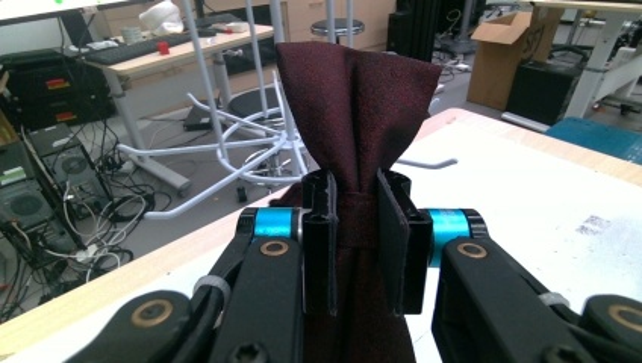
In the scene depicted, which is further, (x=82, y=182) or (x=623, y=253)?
(x=82, y=182)

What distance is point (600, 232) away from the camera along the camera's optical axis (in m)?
0.414

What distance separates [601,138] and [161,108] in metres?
2.093

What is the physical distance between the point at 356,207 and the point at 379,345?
0.131ft

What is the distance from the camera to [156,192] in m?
1.609

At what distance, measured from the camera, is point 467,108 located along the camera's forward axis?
223.8 cm

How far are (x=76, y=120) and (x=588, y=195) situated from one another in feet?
9.083

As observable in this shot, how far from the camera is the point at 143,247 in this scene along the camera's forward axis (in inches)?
52.69

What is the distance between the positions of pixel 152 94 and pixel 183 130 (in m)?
0.501

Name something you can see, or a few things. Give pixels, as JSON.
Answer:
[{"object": "bow tie", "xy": [356, 114]}]

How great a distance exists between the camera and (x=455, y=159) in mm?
558

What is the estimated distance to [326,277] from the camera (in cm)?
8.1

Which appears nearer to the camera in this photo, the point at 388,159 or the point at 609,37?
the point at 388,159

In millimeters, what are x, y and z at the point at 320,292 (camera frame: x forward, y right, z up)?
(82, 0, -28)

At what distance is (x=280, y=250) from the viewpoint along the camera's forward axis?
71 millimetres

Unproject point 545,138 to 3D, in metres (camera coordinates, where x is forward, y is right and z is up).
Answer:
(0.623, 0.429, 0.083)

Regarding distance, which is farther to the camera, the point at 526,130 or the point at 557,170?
the point at 526,130

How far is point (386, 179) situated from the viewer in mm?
101
